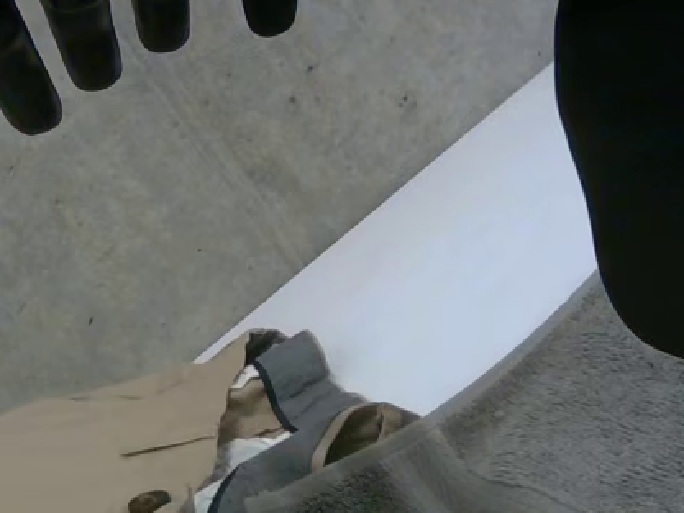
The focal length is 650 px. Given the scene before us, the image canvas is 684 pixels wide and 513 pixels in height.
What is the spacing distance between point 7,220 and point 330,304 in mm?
317

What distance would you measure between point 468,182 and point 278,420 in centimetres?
32.4

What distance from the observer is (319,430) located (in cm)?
28.0

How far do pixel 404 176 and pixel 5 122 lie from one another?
1.391ft

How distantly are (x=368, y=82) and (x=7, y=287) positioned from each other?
436 mm

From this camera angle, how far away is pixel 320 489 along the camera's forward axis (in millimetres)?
259

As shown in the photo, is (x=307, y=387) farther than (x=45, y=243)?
No

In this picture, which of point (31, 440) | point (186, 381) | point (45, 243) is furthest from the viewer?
point (45, 243)

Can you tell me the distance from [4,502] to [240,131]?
452 mm

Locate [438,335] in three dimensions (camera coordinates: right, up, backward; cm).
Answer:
(6.0, -5.0, -41.1)

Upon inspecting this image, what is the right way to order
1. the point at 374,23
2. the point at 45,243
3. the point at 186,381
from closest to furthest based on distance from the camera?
1. the point at 186,381
2. the point at 45,243
3. the point at 374,23

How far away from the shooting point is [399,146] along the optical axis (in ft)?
2.46

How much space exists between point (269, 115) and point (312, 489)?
1.624 feet

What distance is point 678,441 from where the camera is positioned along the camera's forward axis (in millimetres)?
248

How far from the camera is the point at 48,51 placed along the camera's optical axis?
0.59m

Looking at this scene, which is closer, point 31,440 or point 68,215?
point 31,440

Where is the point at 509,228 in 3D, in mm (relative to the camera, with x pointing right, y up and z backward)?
(121, 20, -483)

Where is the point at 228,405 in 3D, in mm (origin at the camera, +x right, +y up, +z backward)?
(-70, -92, -389)

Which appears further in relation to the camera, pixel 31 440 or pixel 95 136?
pixel 95 136

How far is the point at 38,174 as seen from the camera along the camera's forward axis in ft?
1.95

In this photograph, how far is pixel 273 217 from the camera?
2.278 ft

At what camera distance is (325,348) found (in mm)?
492

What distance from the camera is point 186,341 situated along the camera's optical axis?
0.67 meters
